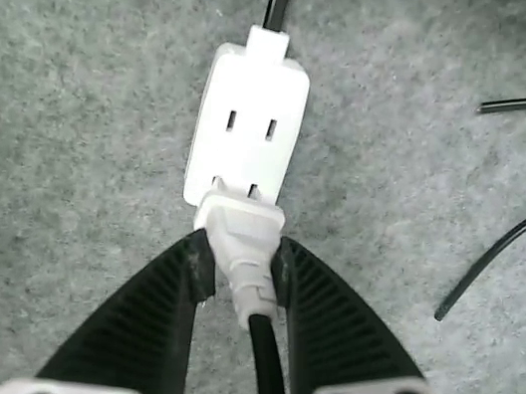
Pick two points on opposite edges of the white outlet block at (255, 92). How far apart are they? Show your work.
True size ~ 4.6 cm
Edge pixels: (234, 187), (270, 31)
Size in pixels = sqrt((270 - 234)**2 + (187 - 31)**2) = 160 px
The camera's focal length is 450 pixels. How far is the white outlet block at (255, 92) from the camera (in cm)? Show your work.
Depth = focal length * true size / size in pixels = 450 * 4.6 / 160 = 12.9 cm
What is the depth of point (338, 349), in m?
0.09
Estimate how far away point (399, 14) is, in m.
0.14
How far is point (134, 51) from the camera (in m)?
0.14
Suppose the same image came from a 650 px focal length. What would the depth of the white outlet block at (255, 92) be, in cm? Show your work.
Depth = focal length * true size / size in pixels = 650 * 4.6 / 160 = 18.7 cm
